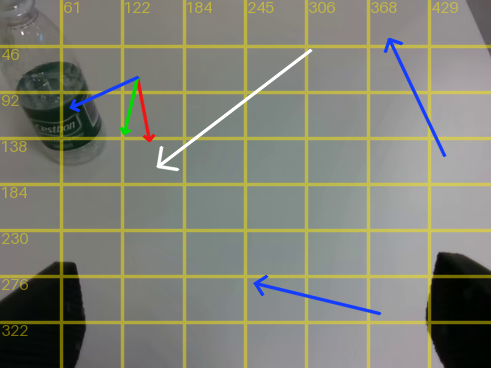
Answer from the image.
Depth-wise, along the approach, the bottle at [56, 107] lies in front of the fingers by 260 mm.
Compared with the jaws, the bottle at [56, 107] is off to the left.
